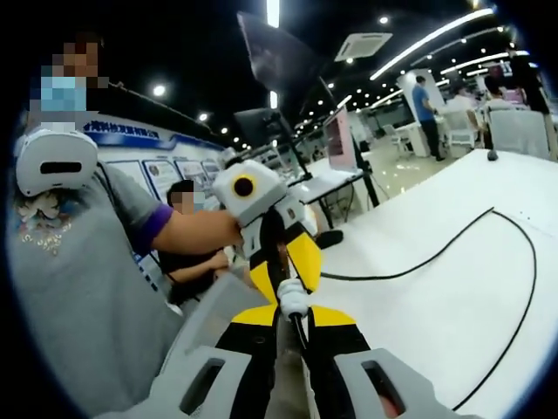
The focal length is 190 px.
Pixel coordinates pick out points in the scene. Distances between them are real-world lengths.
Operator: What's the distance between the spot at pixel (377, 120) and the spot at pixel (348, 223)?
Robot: 5.66 meters
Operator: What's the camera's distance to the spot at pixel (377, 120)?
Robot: 4.68 meters
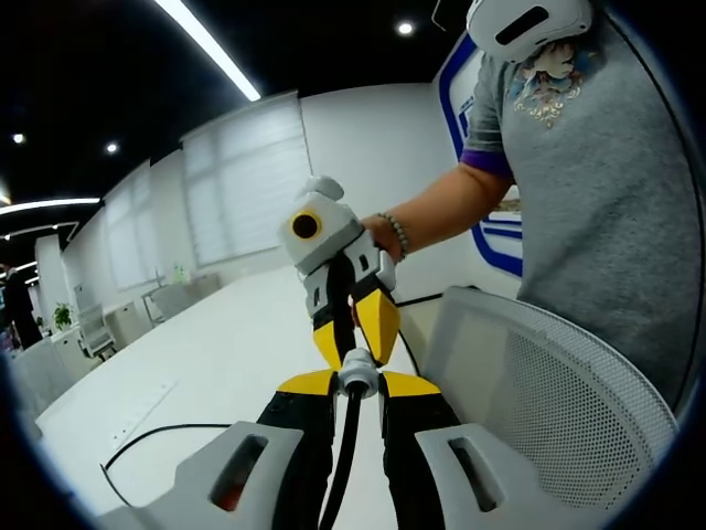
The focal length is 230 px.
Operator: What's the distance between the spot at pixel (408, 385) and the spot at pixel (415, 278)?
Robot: 2.33 meters
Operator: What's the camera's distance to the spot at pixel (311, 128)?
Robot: 2.06 meters
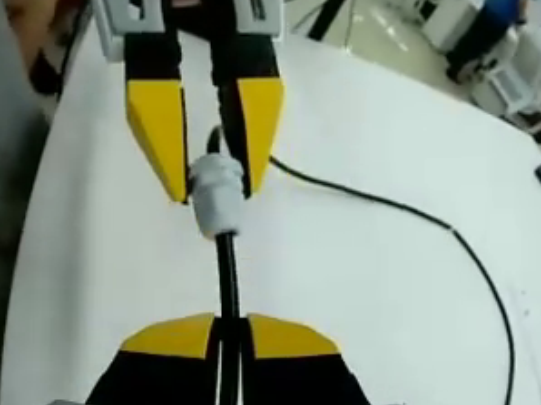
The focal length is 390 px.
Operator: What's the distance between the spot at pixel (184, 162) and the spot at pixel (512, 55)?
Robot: 3.43 meters
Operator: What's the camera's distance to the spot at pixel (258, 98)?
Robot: 0.15 meters
